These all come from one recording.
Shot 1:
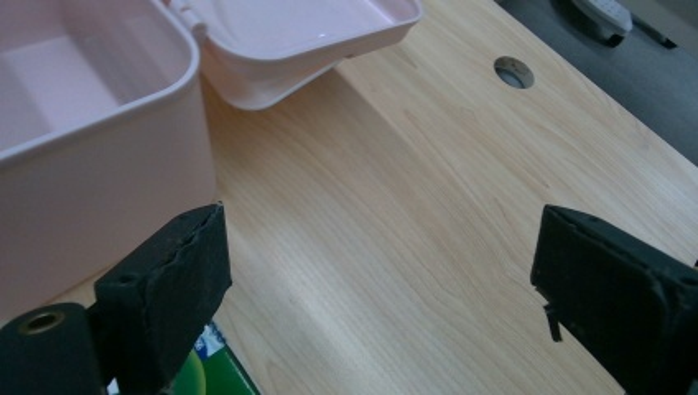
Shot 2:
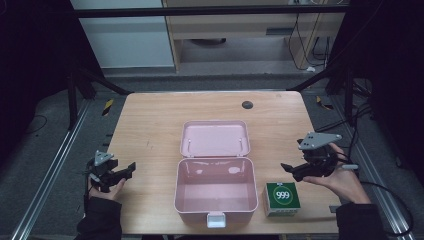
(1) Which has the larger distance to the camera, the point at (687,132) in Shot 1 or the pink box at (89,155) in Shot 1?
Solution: The point at (687,132) in Shot 1
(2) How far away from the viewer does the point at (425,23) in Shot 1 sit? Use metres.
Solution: Around 0.412 meters
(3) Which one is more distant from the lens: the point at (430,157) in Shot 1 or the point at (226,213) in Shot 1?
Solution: The point at (430,157) in Shot 1
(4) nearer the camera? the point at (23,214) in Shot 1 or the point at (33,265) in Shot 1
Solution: The point at (23,214) in Shot 1
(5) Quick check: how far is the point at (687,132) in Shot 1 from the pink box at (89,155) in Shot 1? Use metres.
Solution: Around 1.782 meters
